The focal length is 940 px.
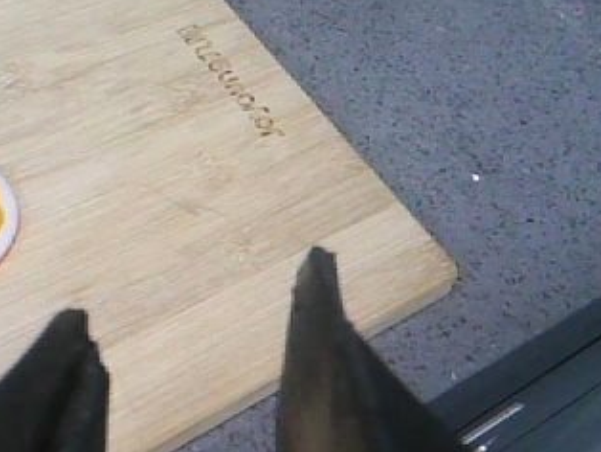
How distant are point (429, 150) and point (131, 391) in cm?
16.9

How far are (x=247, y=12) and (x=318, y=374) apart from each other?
1.106ft

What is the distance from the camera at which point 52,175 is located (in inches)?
13.45

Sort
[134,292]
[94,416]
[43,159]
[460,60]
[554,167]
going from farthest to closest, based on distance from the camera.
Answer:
[460,60], [554,167], [43,159], [134,292], [94,416]

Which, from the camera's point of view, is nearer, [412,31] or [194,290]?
[194,290]

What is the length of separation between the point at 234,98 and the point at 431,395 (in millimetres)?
138

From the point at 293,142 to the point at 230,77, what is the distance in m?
0.04

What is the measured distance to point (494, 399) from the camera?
378mm

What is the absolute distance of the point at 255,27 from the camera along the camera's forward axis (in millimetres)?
425

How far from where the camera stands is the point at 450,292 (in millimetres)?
360

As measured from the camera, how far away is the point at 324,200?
35.7cm

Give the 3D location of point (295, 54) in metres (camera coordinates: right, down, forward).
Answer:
(-0.002, -0.077, 0.420)

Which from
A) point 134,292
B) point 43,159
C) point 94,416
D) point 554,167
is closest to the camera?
point 94,416

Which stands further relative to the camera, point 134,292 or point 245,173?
point 245,173

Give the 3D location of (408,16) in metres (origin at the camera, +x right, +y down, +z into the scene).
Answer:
(0.051, -0.099, 0.447)

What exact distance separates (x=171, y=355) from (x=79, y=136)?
97 millimetres

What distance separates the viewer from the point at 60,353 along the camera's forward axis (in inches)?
4.12

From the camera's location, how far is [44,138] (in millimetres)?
350

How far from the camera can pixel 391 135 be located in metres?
0.40

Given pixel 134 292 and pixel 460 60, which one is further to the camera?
pixel 460 60

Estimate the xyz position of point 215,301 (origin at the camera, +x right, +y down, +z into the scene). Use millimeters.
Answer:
(-29, 26, 325)

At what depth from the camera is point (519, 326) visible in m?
0.36

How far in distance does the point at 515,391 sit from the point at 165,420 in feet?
0.52
